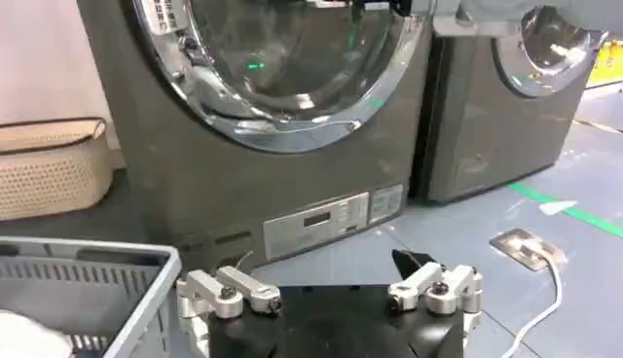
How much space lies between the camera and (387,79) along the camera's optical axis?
2.232 ft

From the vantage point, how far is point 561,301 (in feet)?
2.15

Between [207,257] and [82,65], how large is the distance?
1007 millimetres

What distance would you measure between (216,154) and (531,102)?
3.113 feet

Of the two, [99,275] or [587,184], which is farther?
[587,184]

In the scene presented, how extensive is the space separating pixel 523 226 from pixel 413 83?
0.52 m

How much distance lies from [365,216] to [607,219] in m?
0.71

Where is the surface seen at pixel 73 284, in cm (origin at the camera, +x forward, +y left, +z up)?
(49.9, 37.4, -15.9)

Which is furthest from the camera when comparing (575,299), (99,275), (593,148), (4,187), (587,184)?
(593,148)

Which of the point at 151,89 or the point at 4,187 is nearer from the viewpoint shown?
the point at 151,89

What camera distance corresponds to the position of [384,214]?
903 mm

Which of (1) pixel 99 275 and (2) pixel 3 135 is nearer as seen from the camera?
(1) pixel 99 275

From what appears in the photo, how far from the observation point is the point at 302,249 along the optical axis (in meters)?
0.80

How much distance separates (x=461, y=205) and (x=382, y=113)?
0.45 meters

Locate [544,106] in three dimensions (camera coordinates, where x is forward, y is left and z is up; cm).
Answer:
(102.7, -74.9, 24.7)

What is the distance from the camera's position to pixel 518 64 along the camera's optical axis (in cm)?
84.3

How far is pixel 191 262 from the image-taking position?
2.217 feet

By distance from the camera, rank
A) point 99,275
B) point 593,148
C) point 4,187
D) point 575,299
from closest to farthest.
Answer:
point 99,275, point 575,299, point 4,187, point 593,148

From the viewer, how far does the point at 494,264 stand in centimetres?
76.1

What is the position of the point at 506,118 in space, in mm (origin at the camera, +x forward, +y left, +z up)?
(948, -577, 193)

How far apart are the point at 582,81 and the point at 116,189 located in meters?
1.66

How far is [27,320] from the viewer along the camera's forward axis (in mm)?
517

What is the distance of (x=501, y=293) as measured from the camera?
0.68 metres
